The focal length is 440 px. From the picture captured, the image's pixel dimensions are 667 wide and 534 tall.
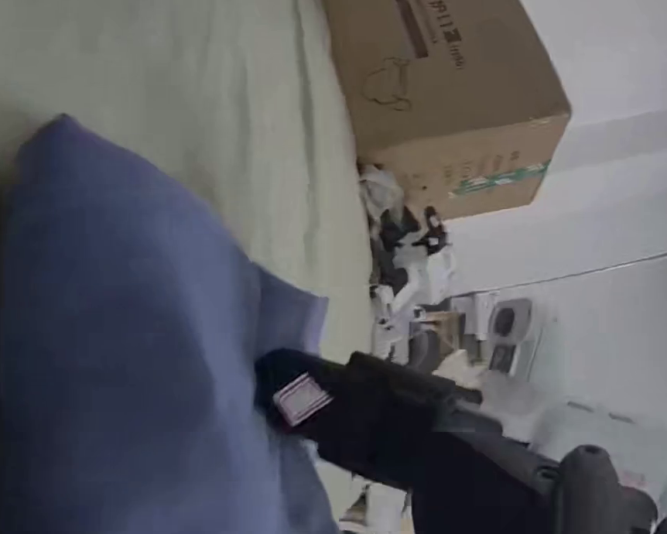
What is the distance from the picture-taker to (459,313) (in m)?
2.870

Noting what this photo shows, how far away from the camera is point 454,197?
46.74 inches

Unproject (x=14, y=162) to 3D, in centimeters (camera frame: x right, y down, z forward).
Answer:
(-8.0, -2.7, 8.9)

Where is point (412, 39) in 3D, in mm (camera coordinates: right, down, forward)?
(211, -507, 936)

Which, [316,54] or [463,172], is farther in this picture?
[463,172]

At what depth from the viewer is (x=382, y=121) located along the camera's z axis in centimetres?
91.1

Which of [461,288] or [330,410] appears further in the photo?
[461,288]

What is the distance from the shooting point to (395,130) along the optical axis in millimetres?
902

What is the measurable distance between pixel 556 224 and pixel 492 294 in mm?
696

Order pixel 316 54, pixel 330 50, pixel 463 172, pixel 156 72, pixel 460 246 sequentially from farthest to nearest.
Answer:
pixel 460 246 → pixel 463 172 → pixel 330 50 → pixel 316 54 → pixel 156 72

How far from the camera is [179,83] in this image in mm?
187

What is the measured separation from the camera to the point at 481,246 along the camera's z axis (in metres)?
3.188

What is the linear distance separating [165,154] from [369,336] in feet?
2.060

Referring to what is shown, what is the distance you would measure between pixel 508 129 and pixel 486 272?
2524mm

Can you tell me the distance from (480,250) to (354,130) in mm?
2509

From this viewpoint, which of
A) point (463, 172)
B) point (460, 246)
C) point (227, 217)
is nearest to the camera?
point (227, 217)

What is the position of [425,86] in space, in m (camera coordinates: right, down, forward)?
(0.217, -0.376, 0.906)

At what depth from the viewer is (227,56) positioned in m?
0.257

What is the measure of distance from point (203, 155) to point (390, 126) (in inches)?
30.10

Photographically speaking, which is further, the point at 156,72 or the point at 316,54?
the point at 316,54

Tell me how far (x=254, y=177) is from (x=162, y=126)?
0.107m

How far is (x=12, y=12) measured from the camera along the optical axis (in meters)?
0.088

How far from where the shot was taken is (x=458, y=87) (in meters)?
0.889
